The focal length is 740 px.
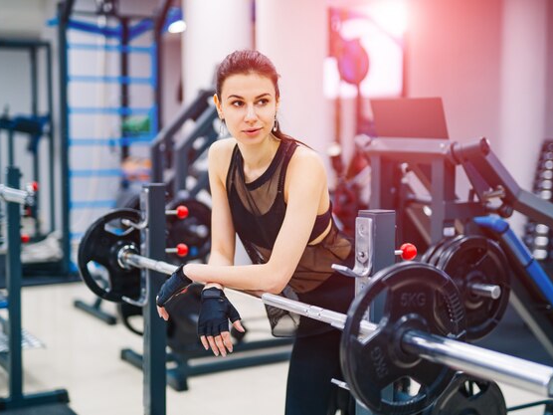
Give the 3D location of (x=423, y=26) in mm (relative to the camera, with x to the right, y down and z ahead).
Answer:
(1653, -2040, 8334)

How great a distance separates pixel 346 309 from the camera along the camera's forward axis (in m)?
2.02

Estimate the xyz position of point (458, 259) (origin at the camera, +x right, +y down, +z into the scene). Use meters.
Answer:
(0.72, 0.21, 2.95)

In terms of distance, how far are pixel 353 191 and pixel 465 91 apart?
1939 mm

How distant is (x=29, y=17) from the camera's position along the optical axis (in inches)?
413

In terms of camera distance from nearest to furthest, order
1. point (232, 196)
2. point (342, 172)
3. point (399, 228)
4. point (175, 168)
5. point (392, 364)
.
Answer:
point (392, 364), point (232, 196), point (399, 228), point (175, 168), point (342, 172)

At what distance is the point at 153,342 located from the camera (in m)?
2.71

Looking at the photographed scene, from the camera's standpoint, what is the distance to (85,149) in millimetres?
8422

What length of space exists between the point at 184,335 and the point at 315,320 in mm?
2141

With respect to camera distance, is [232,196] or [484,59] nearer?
[232,196]

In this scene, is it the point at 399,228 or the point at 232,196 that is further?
the point at 399,228

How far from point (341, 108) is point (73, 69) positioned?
3144mm

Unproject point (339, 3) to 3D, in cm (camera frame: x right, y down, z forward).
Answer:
(71, -231, 838)

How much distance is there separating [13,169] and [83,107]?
415cm

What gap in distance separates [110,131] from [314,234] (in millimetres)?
6709

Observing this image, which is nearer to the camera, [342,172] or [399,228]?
[399,228]

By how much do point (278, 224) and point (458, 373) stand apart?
1.88 ft

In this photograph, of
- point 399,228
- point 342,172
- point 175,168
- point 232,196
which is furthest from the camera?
point 342,172

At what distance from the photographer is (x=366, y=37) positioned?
8552 millimetres

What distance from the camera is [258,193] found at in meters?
1.92

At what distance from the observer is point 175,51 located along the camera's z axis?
12.0 m

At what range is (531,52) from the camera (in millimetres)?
7150

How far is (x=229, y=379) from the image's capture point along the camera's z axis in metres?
3.94
